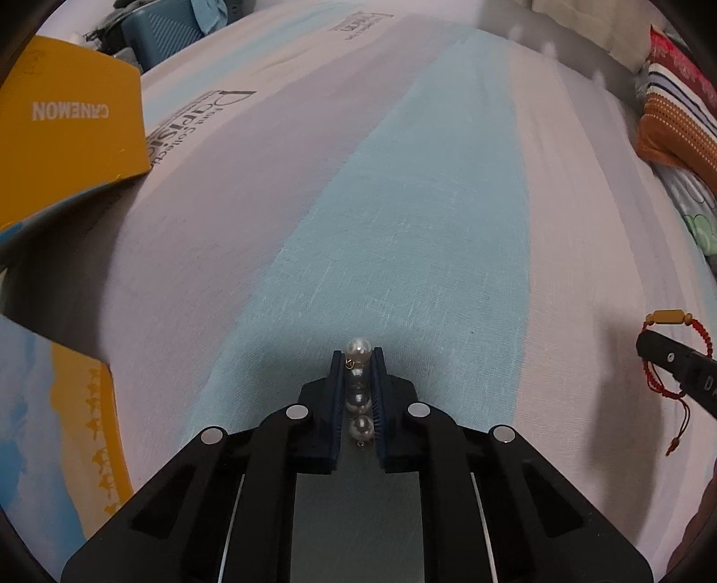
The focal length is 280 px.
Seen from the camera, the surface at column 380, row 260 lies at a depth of 15.2 cm.
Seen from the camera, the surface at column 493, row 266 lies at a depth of 15.4 cm.
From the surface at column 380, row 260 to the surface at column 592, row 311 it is 15.7 cm.
